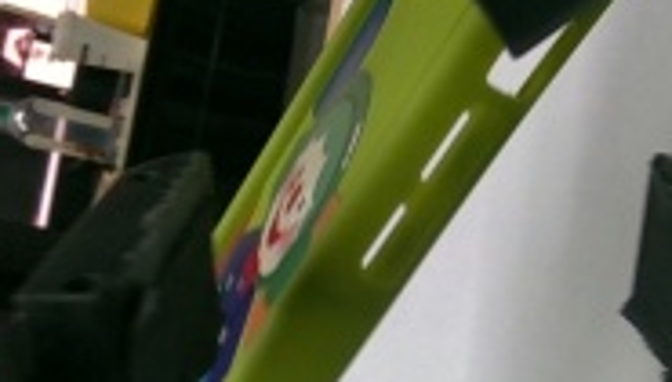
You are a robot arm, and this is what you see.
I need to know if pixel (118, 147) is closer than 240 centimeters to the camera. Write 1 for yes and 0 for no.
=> 1
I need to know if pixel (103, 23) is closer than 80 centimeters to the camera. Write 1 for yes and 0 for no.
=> 0
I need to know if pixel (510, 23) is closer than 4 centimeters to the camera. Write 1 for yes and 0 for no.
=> 0
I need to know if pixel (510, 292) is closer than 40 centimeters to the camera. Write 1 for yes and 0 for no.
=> 1
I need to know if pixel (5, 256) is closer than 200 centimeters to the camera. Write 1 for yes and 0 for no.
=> 1
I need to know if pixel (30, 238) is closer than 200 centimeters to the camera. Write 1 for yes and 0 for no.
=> 1
